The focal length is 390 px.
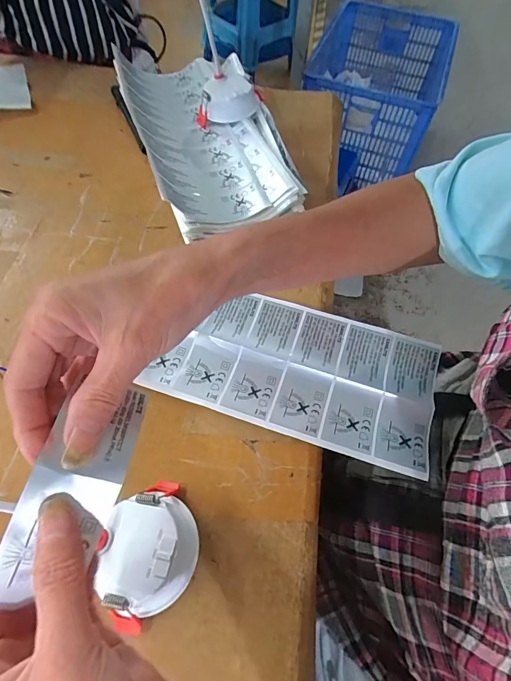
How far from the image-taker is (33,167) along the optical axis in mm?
473

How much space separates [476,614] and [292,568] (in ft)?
0.379

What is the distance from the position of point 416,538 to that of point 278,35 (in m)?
2.507

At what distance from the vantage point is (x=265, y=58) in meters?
2.167

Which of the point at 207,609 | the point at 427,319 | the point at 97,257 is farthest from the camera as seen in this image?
the point at 427,319

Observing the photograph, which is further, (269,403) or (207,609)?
(269,403)

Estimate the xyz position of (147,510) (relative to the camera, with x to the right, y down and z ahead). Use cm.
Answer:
(-7.1, 11.1, 25.7)

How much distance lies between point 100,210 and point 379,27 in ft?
6.482

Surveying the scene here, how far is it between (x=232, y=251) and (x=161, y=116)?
14.83 inches

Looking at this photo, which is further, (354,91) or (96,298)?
(354,91)

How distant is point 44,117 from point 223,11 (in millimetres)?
2092

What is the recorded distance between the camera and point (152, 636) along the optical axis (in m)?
0.248

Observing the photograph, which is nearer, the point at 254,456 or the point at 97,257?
the point at 254,456

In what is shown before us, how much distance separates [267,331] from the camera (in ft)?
1.203

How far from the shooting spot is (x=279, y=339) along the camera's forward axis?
362mm

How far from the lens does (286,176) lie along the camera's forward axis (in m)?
0.420

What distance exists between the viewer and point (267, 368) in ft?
1.123

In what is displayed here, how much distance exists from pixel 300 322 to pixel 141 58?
0.773m

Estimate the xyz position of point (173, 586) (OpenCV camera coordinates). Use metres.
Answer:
(-0.051, 0.154, 0.246)

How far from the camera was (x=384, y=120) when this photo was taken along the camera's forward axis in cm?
143.1

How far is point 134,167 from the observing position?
1.559 ft

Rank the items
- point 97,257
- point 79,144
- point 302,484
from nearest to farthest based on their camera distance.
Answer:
1. point 302,484
2. point 97,257
3. point 79,144

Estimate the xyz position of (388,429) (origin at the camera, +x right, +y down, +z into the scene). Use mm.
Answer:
(108, 72, 320)
